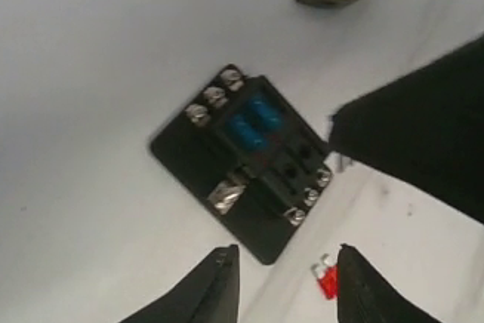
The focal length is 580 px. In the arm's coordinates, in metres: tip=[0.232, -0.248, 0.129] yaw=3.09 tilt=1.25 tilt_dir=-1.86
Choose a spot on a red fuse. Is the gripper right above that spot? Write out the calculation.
Red fuse: at (324, 270)
Spot straight below the gripper: (107, 296)
Gap right in the image ≈ 0.116 m
Gap up in the image ≈ 0.020 m
Image right, in the arm's axes = (cos(yaw), sin(yaw)) = (cos(3.09), sin(3.09)) = (-0.999, 0.052)
Image up, in the arm's axes = (-sin(yaw), cos(yaw)) = (-0.052, -0.999)
Move = gap right × image right + gap up × image up = 0.116 × (-0.999, 0.052) + 0.020 × (-0.052, -0.999) = (-0.117, -0.014) m
Goal = tip + move = (0.232, -0.248) + (-0.117, -0.014) = (0.115, -0.262) m
Distance to move = √((-0.117)² + (-0.014)²) = 0.118 m
Lined up (within 0.02 m)? 0.118 ≥ 0.02, so no
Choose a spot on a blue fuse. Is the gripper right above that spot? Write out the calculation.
Blue fuse: at (243, 131)
Spot straight below the gripper: (107, 296)
Gap right in the image ≈ 0.050 m
Gap up in the image ≈ 0.078 m
Image right, in the arm's axes = (cos(yaw), sin(yaw)) = (cos(3.09), sin(3.09)) = (-0.999, 0.052)
Image up, in the arm's axes = (-sin(yaw), cos(yaw)) = (-0.052, -0.999)
Move = gap right × image right + gap up × image up = 0.050 × (-0.999, 0.052) + 0.078 × (-0.052, -0.999) = (-0.054, -0.075) m
Goal = tip + move = (0.232, -0.248) + (-0.054, -0.075) = (0.178, -0.323) m
Distance to move = √((-0.054)² + (-0.075)²) = 0.092 m
Lined up (within 0.02 m)? 0.092 ≥ 0.02, so no
